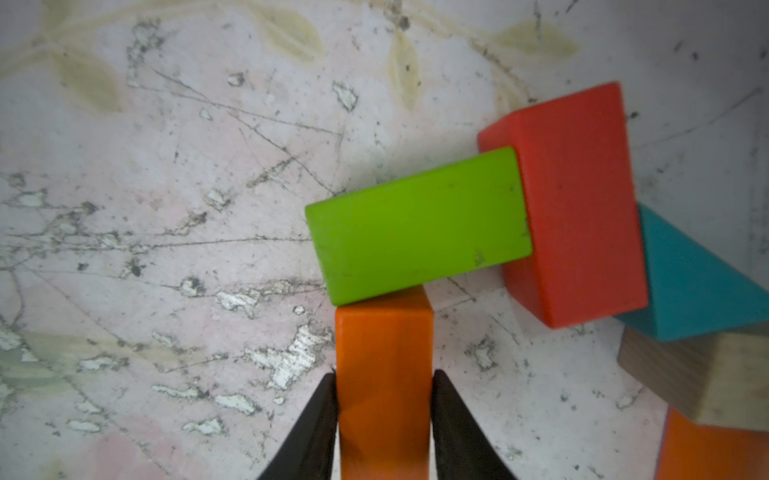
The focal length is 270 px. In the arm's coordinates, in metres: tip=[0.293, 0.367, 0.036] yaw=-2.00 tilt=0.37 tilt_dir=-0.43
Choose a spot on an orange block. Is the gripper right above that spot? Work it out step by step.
Orange block: pixel (383, 340)
Going straight down, the gripper lands at: (382, 389)
Gap right in the picture ≈ 0.001 m
Gap up in the picture ≈ 0.022 m
Picture right, in the arm's axes = (cos(yaw), sin(yaw)) = (cos(-2.00), sin(-2.00)) = (-0.416, -0.909)
Picture up, in the arm's axes = (-sin(yaw), cos(yaw)) = (0.909, -0.416)
Move = gap right · picture right + gap up · picture up = 0.001 · (-0.416, -0.909) + 0.022 · (0.909, -0.416) = (0.020, -0.010) m
Target = tip + move = (0.293, 0.367) + (0.020, -0.010) = (0.313, 0.357) m
Distance to move = √(0.020² + (-0.010)²) = 0.022 m
Lined up (within 0.02 m)? 0.022 ≥ 0.02, so no
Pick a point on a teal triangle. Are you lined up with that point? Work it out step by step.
Teal triangle: pixel (699, 286)
Going straight down, the gripper lands at: (382, 389)
Gap right in the picture ≈ 0.090 m
Gap up in the picture ≈ 0.040 m
Picture right, in the arm's axes = (cos(yaw), sin(yaw)) = (cos(-2.00), sin(-2.00)) = (-0.416, -0.909)
Picture up, in the arm's axes = (-sin(yaw), cos(yaw)) = (0.909, -0.416)
Move = gap right · picture right + gap up · picture up = 0.090 · (-0.416, -0.909) + 0.040 · (0.909, -0.416) = (-0.001, -0.098) m
Target = tip + move = (0.293, 0.367) + (-0.001, -0.098) = (0.292, 0.269) m
Distance to move = √((-0.001)² + (-0.098)²) = 0.098 m
Lined up (within 0.02 m)? 0.098 ≥ 0.02, so no
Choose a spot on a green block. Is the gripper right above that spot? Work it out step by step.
Green block: pixel (415, 224)
Going straight down, the gripper lands at: (382, 389)
Gap right in the picture ≈ 0.009 m
Gap up in the picture ≈ 0.055 m
Picture right, in the arm's axes = (cos(yaw), sin(yaw)) = (cos(-2.00), sin(-2.00)) = (-0.416, -0.909)
Picture up, in the arm's axes = (-sin(yaw), cos(yaw)) = (0.909, -0.416)
Move = gap right · picture right + gap up · picture up = 0.009 · (-0.416, -0.909) + 0.055 · (0.909, -0.416) = (0.046, -0.031) m
Target = tip + move = (0.293, 0.367) + (0.046, -0.031) = (0.339, 0.336) m
Distance to move = √(0.046² + (-0.031)²) = 0.055 m
Lined up (within 0.02 m)? 0.055 ≥ 0.02, so no
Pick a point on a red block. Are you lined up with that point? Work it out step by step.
Red block: pixel (578, 200)
Going straight down, the gripper lands at: (382, 389)
Gap right in the picture ≈ 0.053 m
Gap up in the picture ≈ 0.062 m
Picture right, in the arm's axes = (cos(yaw), sin(yaw)) = (cos(-2.00), sin(-2.00)) = (-0.416, -0.909)
Picture up, in the arm's axes = (-sin(yaw), cos(yaw)) = (0.909, -0.416)
Move = gap right · picture right + gap up · picture up = 0.053 · (-0.416, -0.909) + 0.062 · (0.909, -0.416) = (0.034, -0.074) m
Target = tip + move = (0.293, 0.367) + (0.034, -0.074) = (0.327, 0.293) m
Distance to move = √(0.034² + (-0.074)²) = 0.081 m
Lined up (within 0.02 m)? 0.081 ≥ 0.02, so no
